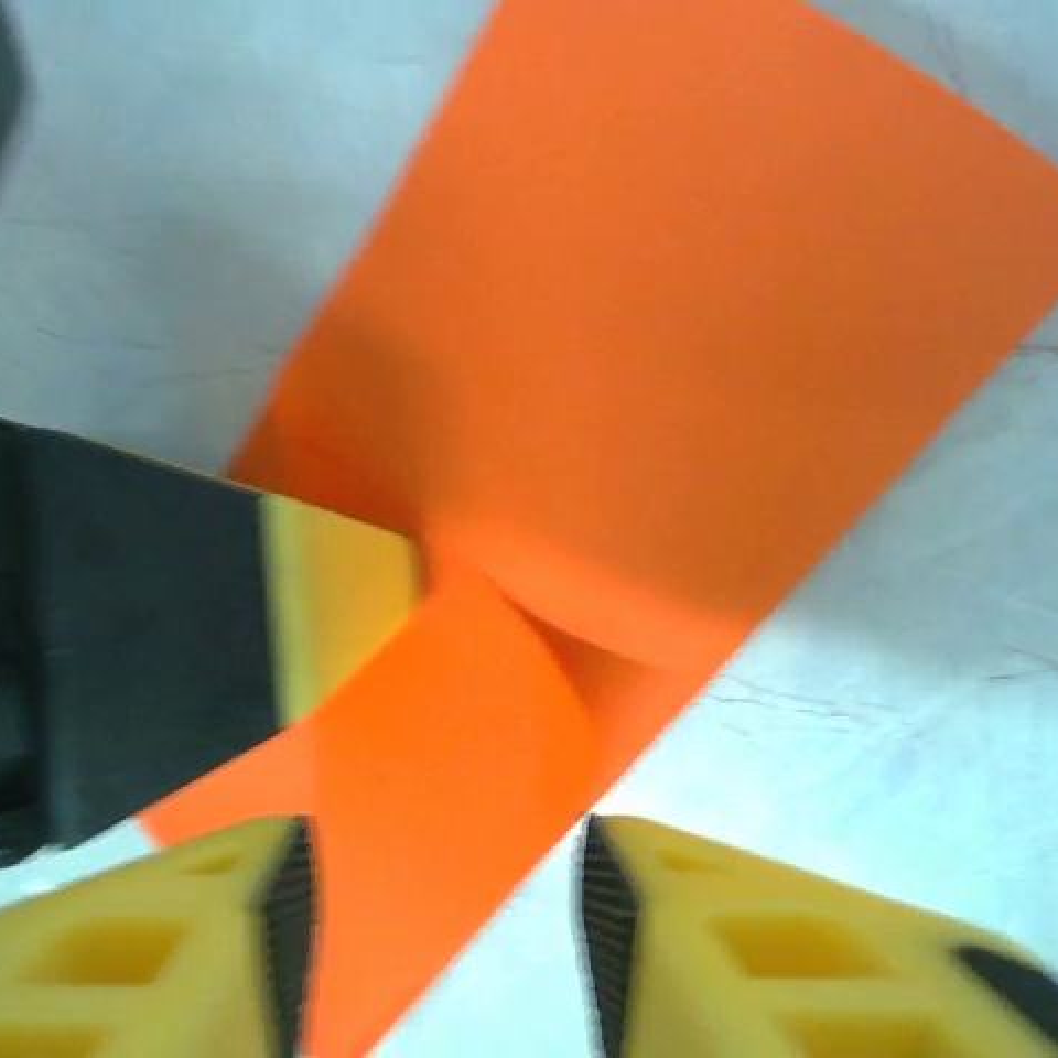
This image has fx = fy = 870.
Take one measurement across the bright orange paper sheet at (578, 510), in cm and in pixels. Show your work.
True span ≈ 9.6 cm
Edge pixels: (335, 289), (731, 650)
Apparent span = sqrt((731 - 335)^2 + (650 - 289)^2) = 536 px
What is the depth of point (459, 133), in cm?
15.1
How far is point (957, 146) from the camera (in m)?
0.125
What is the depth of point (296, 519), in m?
0.129
